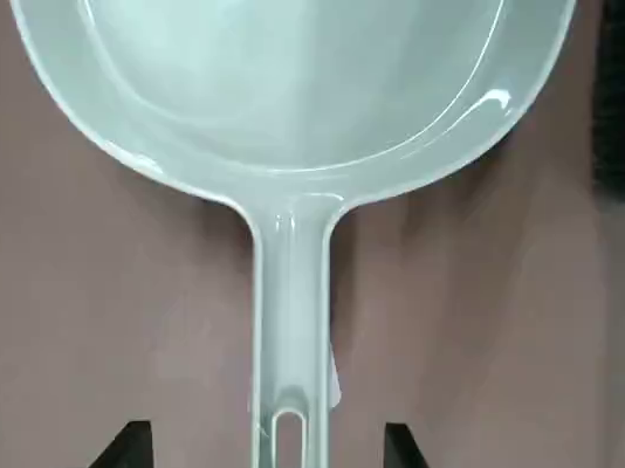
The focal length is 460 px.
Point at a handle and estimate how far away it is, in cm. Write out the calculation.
Location: (290, 233)
Edge pixels: (254, 367), (328, 370)
Size in the image = √((328 - 254)² + (370 - 367)²) = 74 px
Actual size ≈ 2.9 cm
Depth = focal length · actual size / size in the image = 460 · 2.9 / 74 = 18.0 cm
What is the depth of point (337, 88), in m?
0.210
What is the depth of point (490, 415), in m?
0.266
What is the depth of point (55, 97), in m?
0.162
